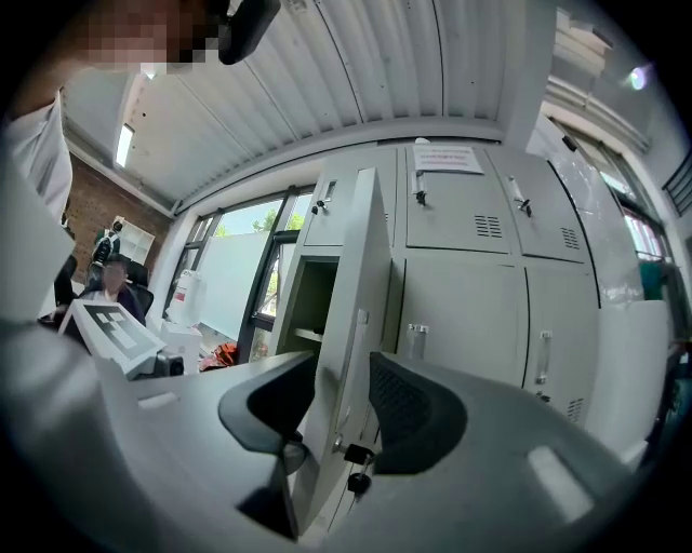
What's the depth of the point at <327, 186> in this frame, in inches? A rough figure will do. 21 inches.
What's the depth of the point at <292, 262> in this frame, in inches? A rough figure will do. 18 inches.
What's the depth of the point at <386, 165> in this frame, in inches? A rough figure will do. 19 inches.
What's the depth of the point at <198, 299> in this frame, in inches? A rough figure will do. 39 inches.
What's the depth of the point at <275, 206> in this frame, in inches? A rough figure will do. 73 inches.
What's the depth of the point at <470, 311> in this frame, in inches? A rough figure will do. 11 inches.
